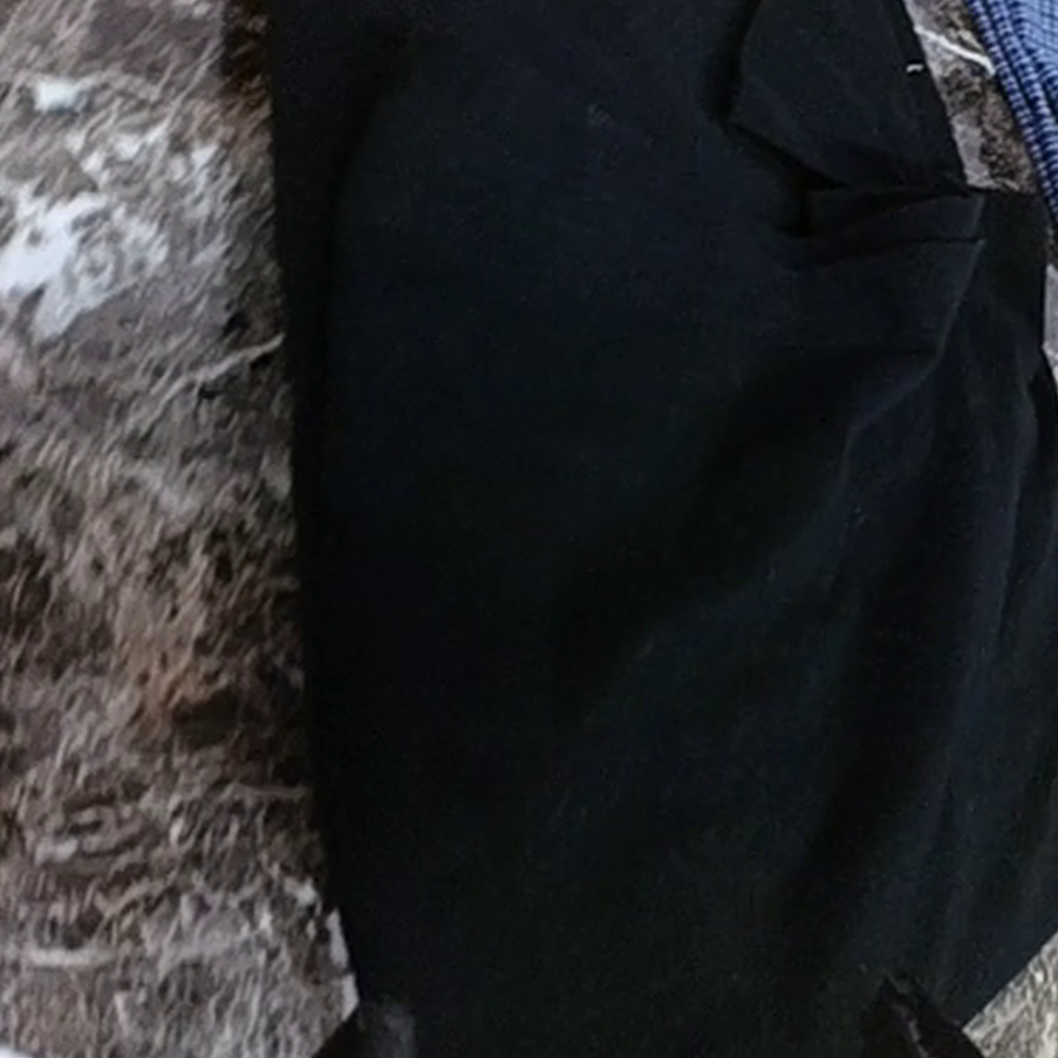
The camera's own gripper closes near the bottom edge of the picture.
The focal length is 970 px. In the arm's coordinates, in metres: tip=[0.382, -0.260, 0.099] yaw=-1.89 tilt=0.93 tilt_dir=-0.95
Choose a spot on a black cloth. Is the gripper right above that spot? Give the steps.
Black cloth: pixel (717, 717)
Spot straight below the gripper: (370, 943)
Gap right in the picture: about 0.076 m
Gap up in the picture: about 0.042 m
Picture right, in the arm's axes = (cos(yaw), sin(yaw)) = (cos(-1.89), sin(-1.89)) = (-0.314, -0.949)
Picture up, in the arm's axes = (-sin(yaw), cos(yaw)) = (0.949, -0.314)
Move = gap right * picture right + gap up * picture up = 0.076 * (-0.314, -0.949) + 0.042 * (0.949, -0.314) = (0.016, -0.085) m
Goal = tip + move = (0.382, -0.260) + (0.016, -0.085) = (0.398, -0.345) m
Distance to move = sqrt(0.016^2 + (-0.085)^2) = 0.086 m
Lined up (within 0.02 m)? 0.086 >= 0.02, so no
